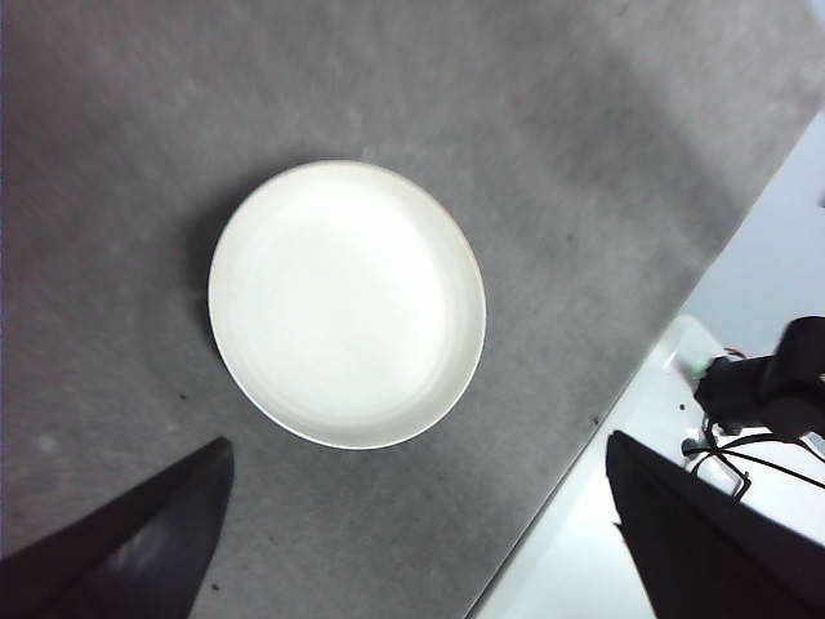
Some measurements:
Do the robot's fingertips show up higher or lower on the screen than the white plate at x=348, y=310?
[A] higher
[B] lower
[B]
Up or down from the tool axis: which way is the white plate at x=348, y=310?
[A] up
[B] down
[B]
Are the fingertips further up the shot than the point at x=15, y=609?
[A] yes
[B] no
[A]
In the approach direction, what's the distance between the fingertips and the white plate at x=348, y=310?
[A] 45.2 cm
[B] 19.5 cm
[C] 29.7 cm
[C]
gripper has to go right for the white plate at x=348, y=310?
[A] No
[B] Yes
[A]
